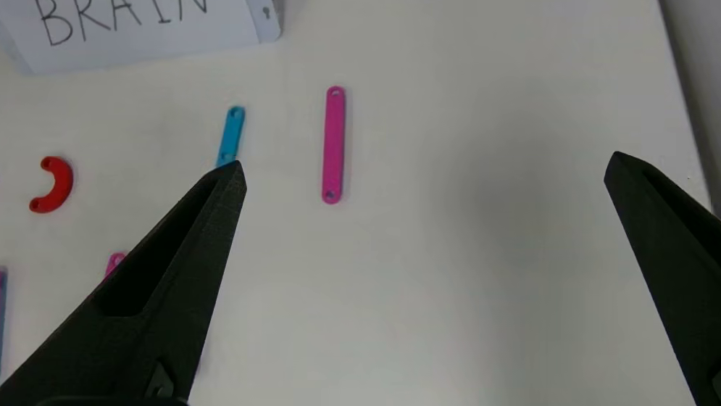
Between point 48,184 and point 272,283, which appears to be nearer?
point 272,283

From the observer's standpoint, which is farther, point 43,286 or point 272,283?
point 43,286

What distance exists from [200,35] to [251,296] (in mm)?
314

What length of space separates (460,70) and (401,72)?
0.214ft

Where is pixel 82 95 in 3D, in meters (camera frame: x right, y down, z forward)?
(-0.345, -0.135, 0.605)

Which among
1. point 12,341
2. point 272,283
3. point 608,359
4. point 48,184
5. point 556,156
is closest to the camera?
point 608,359

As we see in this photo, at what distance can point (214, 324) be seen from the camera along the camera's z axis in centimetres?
49.7

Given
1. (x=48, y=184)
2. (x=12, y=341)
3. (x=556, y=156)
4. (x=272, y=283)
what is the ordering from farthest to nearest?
1. (x=48, y=184)
2. (x=12, y=341)
3. (x=272, y=283)
4. (x=556, y=156)

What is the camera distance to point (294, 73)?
548mm

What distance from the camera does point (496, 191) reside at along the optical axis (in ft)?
1.528

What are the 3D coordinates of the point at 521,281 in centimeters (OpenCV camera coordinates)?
(15.3, 7.4, 44.0)

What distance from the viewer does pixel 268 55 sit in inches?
22.09

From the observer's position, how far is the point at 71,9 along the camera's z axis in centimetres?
56.0

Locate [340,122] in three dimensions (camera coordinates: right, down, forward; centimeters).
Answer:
(-2.1, -8.7, 50.9)

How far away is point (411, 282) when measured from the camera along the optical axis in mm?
462

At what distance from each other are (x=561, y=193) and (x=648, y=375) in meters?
0.177

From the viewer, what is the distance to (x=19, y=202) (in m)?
0.588

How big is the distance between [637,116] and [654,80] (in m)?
0.044

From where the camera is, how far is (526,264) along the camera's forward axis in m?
0.443

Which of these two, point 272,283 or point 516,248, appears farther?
point 272,283

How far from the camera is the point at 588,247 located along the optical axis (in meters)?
0.434

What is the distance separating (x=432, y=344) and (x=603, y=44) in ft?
1.164

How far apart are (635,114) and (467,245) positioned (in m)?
0.215
